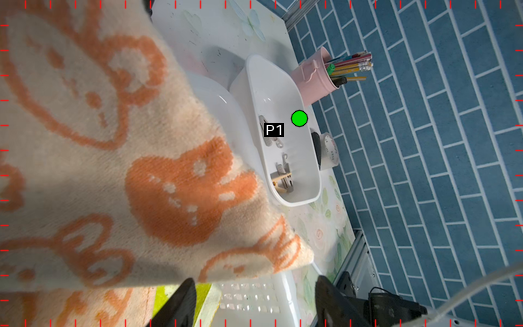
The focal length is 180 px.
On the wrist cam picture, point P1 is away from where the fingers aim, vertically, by 0.6 inches up.
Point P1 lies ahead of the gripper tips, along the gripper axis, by 12.7 inches.
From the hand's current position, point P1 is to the right.
